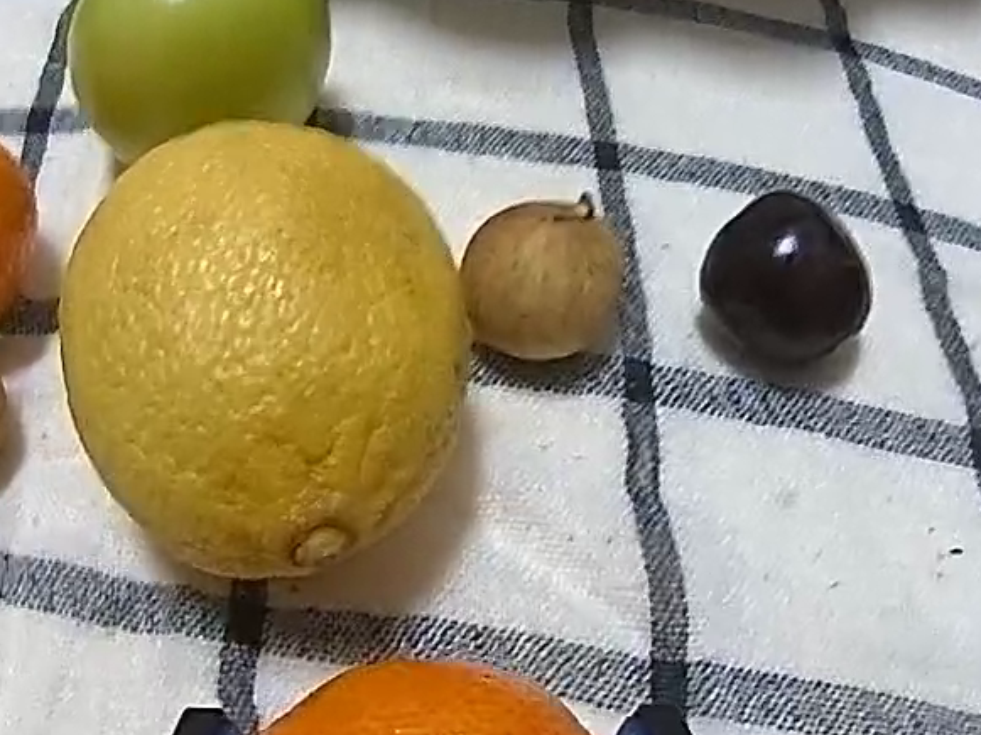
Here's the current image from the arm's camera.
Input: If the image were flipped top to bottom before planning, on which side, right or left, would the lemon appear?
Output: left
Input: Suppose the lemon moved straight down the image without any sideways drift. Would it end up in the left half of the frame?
Output: yes
